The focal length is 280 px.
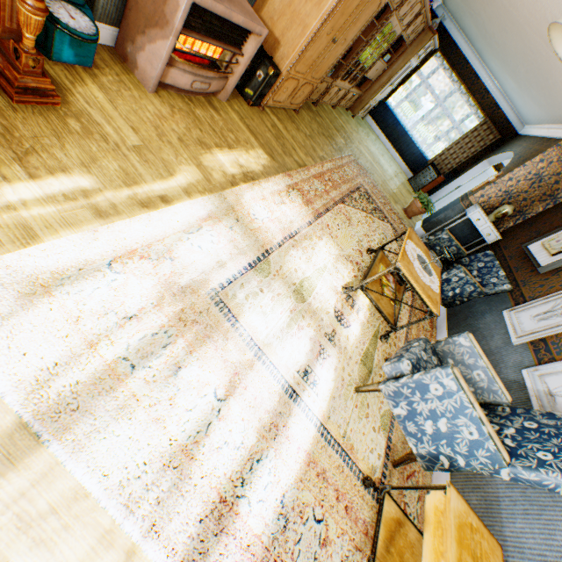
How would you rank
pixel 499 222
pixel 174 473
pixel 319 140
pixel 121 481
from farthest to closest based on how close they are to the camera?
pixel 499 222 → pixel 319 140 → pixel 174 473 → pixel 121 481

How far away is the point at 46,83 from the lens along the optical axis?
5.91 feet

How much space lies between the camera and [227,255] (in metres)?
2.28

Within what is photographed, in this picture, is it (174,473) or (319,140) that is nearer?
(174,473)

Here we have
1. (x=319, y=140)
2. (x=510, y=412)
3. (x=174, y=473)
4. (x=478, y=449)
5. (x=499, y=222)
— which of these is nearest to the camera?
(x=174, y=473)

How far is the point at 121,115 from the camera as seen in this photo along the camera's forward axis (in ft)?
7.50

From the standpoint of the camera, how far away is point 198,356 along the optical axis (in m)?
1.71

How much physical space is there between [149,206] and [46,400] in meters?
1.35

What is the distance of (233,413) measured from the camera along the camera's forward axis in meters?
1.70

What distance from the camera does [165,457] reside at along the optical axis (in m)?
1.36

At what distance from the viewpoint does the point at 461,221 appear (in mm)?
6535

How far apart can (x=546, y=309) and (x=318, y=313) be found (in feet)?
10.2

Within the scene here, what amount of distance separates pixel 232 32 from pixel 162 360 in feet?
10.6

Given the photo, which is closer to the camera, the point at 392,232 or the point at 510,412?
the point at 510,412

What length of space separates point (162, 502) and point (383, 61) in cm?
913

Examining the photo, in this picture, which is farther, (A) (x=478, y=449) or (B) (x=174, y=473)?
(A) (x=478, y=449)

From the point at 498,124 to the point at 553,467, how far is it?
10222 millimetres

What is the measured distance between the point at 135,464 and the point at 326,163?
191 inches

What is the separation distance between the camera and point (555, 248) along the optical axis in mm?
4305

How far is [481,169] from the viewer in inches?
349

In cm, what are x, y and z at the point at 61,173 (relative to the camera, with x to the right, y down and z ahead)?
(-135, -66, 173)

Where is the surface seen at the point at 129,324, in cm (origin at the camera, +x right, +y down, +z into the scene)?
(-83, 24, 155)

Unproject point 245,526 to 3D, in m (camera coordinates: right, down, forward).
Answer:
(-0.18, 1.27, 1.45)
